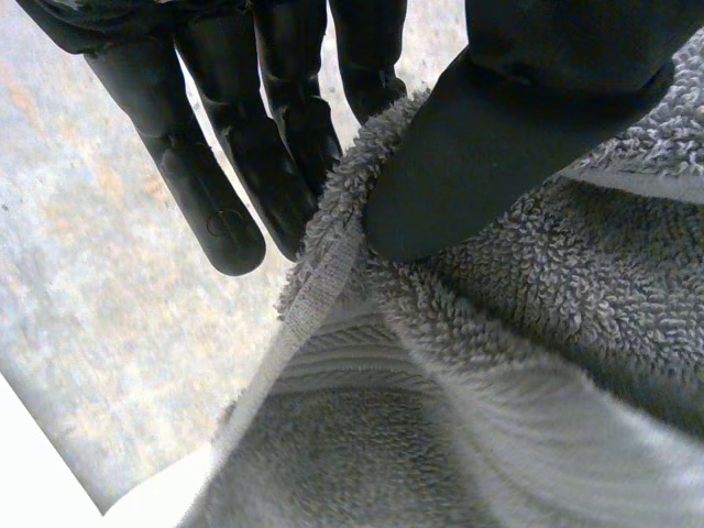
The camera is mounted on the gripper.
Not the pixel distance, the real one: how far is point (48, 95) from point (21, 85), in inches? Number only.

1.4

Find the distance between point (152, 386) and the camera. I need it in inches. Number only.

27.1

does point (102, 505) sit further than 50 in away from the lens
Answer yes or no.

no

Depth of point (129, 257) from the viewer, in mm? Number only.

664

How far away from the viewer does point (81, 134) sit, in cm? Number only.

63.4

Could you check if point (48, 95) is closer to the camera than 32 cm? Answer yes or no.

no

